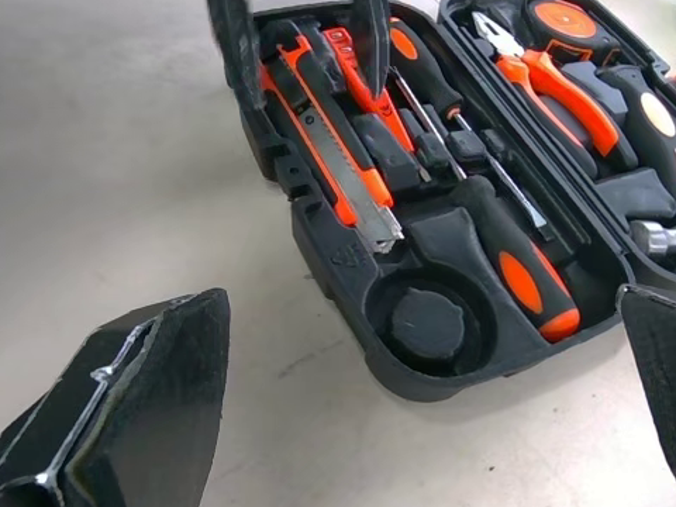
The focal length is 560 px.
<question>In the actual world, the point at (x=449, y=7) is how far from the pliers at (x=549, y=85)? Answer in centimetres. Answer in JSON.</question>
<answer>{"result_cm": 8.5}</answer>
<question>In the actual world, the point at (x=457, y=499) is how far from the open case at (x=509, y=192)? Answer in centimetres. Answer in JSON.</question>
<answer>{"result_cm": 15.7}</answer>
<question>In the actual world, the point at (x=41, y=179) is how far from the point at (x=152, y=172)? Answer in centimetres. Answer in JSON.</question>
<answer>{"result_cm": 5.0}</answer>
<question>In the actual world, the point at (x=445, y=309) is how far from the point at (x=500, y=59)? Answer in centimetres. Answer in JSON.</question>
<answer>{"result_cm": 18.3}</answer>
<question>What's the range from the camera to the point at (x=152, y=172)? Answer in centimetres. Answer in JSON.</question>
<answer>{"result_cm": 28.1}</answer>
<question>Looking at this photo, what's the depth of the open case at (x=509, y=192)? Answer in centimetres. Answer in JSON.</question>
<answer>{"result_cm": 29.4}</answer>
<question>Which is further into the scene, the point at (x=445, y=309) or the pliers at (x=549, y=85)? Answer in JSON.</question>
<answer>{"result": "pliers at (x=549, y=85)"}</answer>
<question>Looking at this photo, what's the depth of the point at (x=41, y=179)? Answer in centimetres. Answer in JSON.</question>
<answer>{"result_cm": 26.8}</answer>
